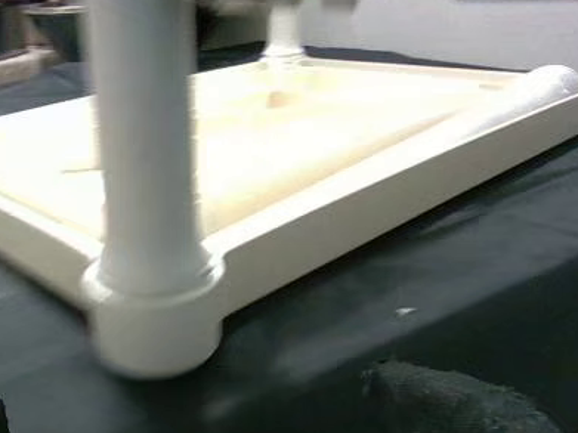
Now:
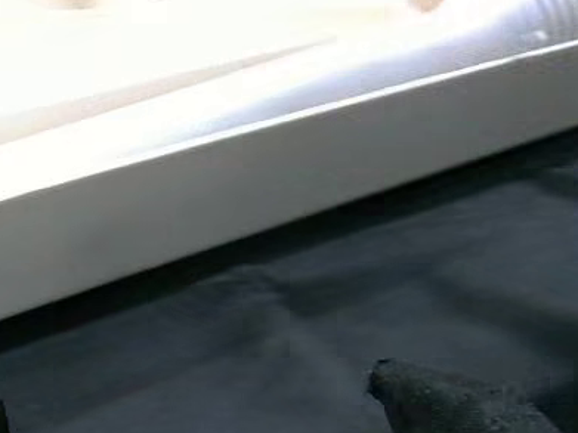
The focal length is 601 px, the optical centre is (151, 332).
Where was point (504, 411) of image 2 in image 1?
on the gripper
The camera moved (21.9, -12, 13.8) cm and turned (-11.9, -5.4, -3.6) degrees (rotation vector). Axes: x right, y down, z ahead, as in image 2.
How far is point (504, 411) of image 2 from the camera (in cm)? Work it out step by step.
Same point in image 1: it moves with the camera, so can't triangulate
Depth by eye ≈ 7.9 cm
